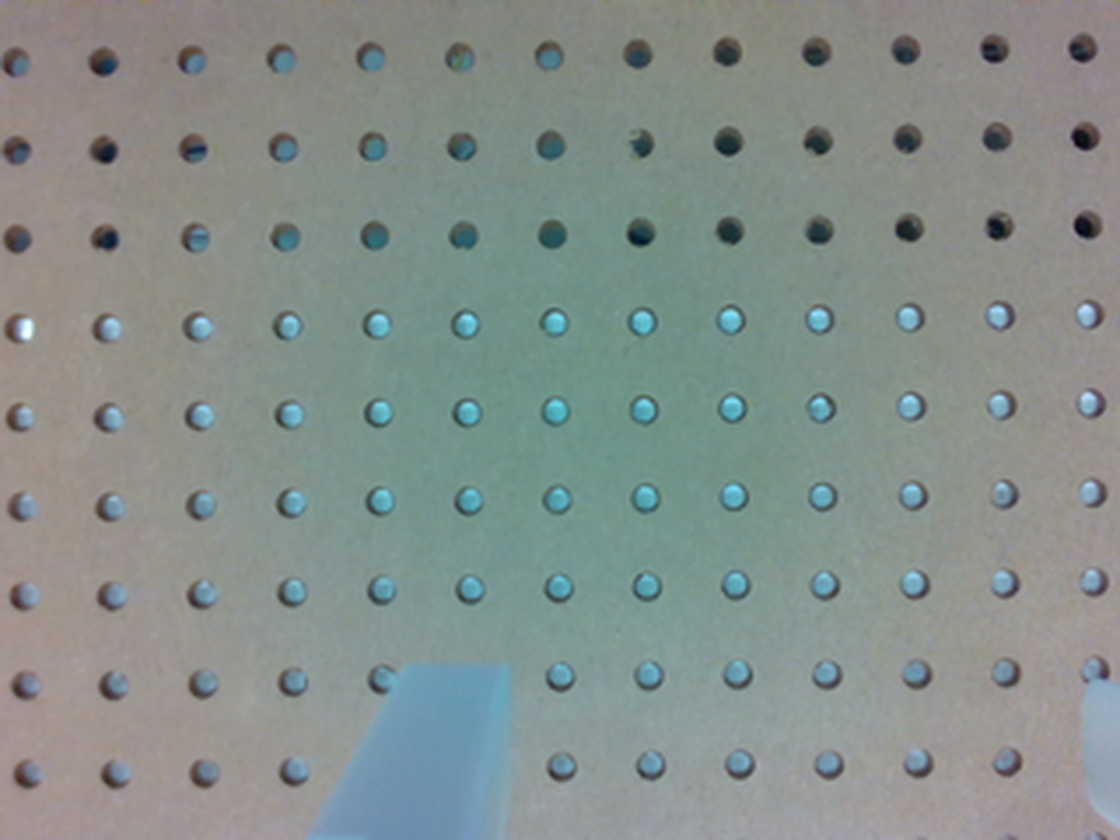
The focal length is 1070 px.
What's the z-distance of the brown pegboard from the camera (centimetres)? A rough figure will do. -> ~31 cm
